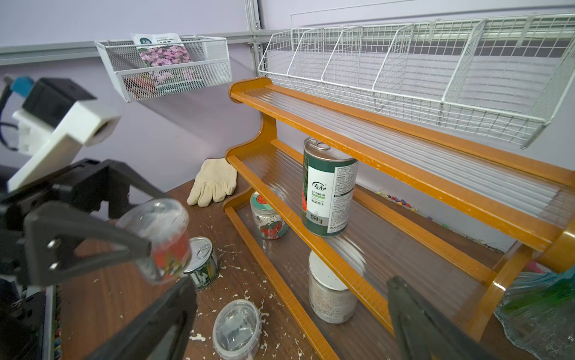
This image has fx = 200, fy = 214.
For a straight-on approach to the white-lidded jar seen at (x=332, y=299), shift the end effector 6.2 centimetres to the right and 19.4 centimetres down.
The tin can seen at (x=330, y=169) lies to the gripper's right.
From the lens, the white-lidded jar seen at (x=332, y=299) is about 29.4 centimetres away.
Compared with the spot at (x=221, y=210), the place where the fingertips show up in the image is lower.
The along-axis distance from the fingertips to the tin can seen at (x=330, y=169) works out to 15.2 centimetres.
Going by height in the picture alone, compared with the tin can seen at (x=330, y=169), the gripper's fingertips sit lower.
